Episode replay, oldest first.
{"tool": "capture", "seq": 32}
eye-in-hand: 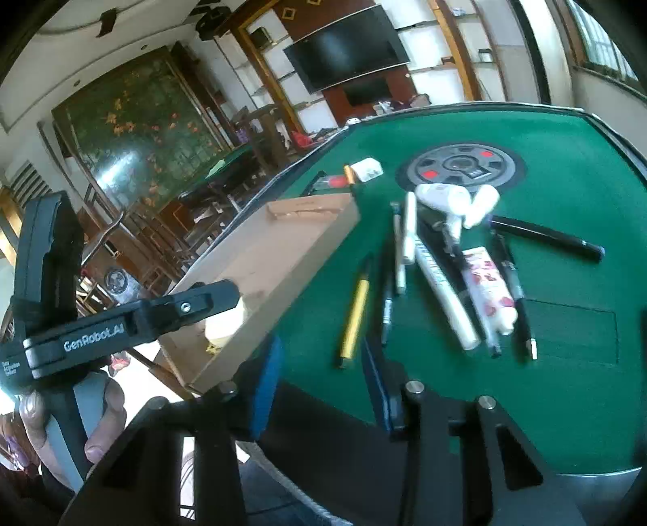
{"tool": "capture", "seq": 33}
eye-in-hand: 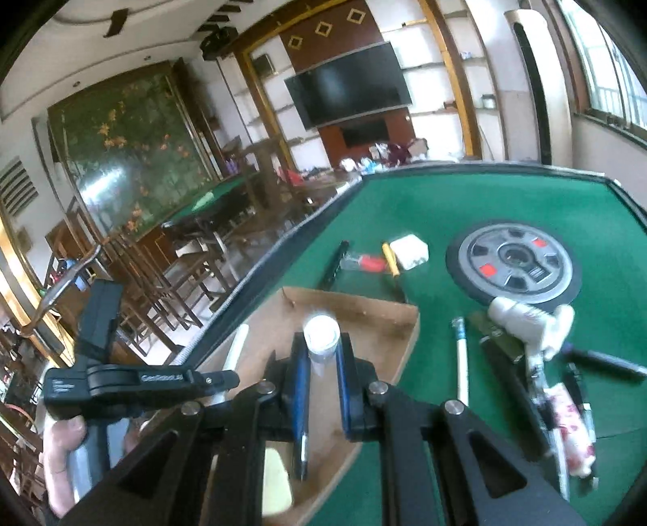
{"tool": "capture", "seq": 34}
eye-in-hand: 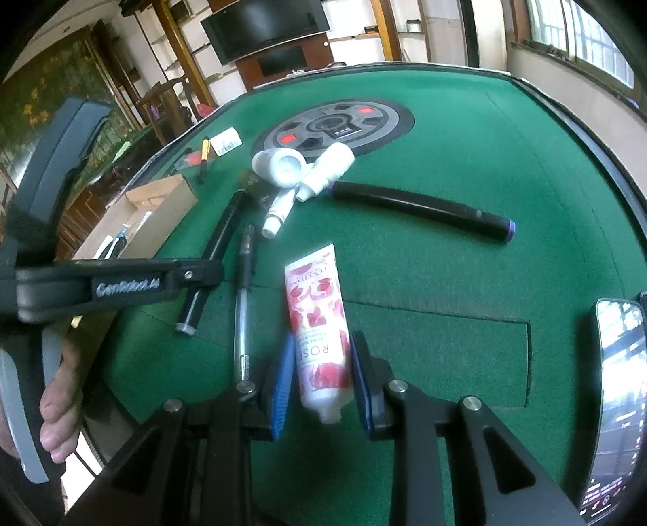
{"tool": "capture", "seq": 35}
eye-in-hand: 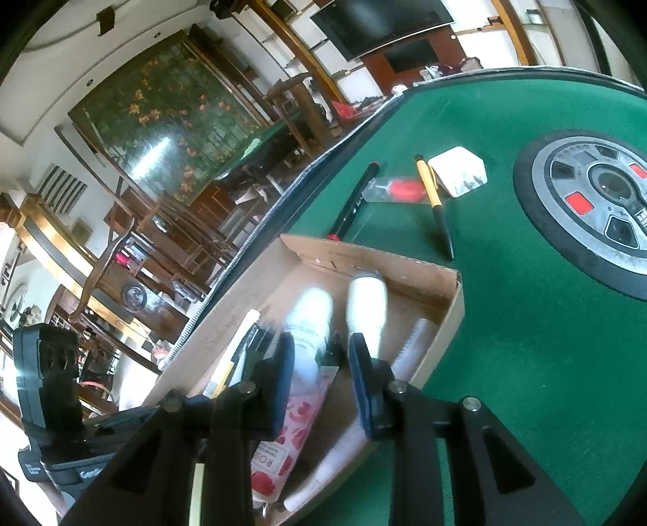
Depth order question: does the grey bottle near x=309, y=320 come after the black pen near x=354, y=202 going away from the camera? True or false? false
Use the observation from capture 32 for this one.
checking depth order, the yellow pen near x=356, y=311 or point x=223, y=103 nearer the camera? the yellow pen near x=356, y=311
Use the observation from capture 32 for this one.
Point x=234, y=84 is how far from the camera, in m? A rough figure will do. 2.4 m
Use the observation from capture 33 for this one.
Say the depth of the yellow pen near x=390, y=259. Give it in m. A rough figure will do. 0.3 m
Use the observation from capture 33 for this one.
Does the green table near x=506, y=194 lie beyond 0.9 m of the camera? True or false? false
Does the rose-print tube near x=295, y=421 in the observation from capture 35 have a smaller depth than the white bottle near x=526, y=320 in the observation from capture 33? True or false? true
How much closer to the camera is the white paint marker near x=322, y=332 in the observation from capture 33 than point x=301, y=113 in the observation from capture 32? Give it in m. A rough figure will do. 2.5 m
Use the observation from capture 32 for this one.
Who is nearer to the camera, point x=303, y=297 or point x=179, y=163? point x=303, y=297
